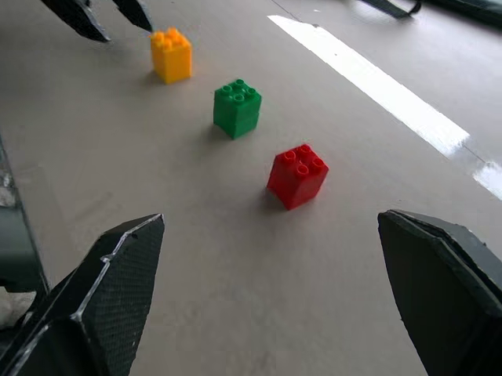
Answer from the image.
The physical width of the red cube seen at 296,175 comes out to 0.047 metres.
